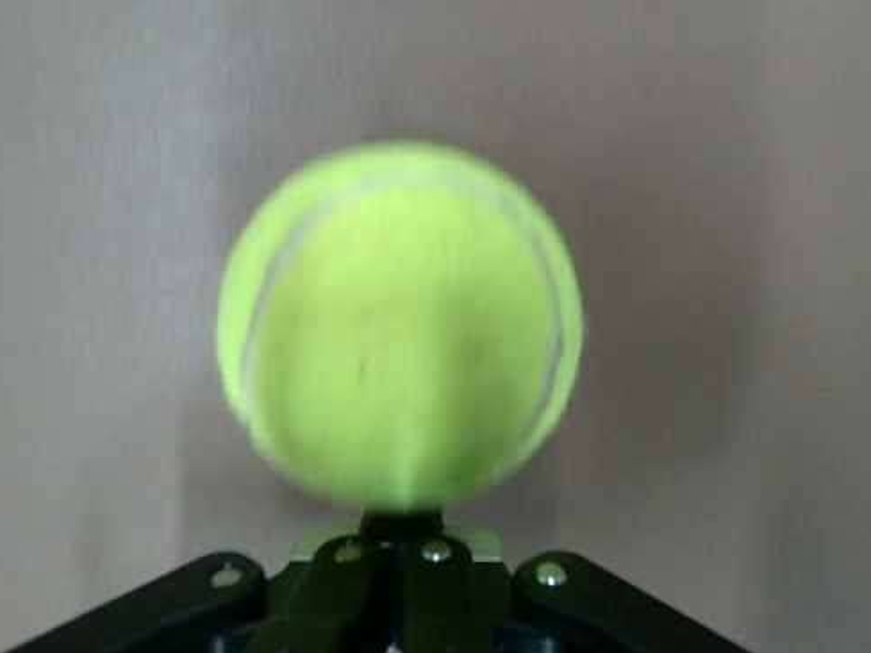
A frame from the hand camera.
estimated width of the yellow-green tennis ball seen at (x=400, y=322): 6.6 cm
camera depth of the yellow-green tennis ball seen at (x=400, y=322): 11.0 cm
